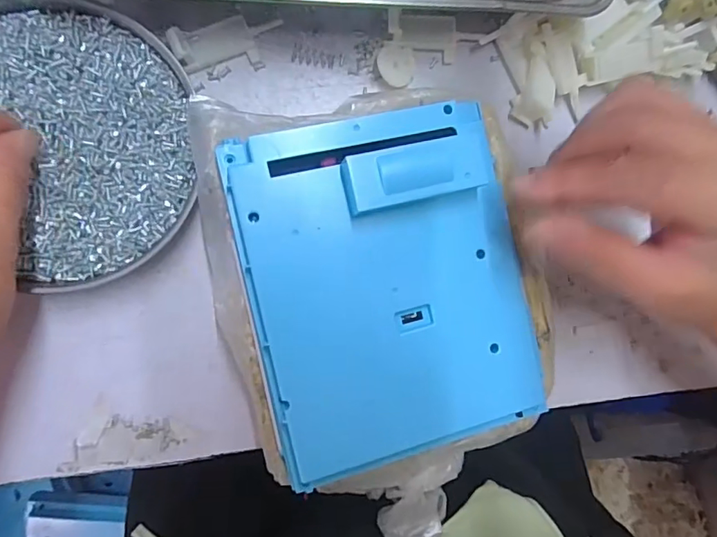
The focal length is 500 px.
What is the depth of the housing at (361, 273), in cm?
22.2
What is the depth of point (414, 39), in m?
0.274
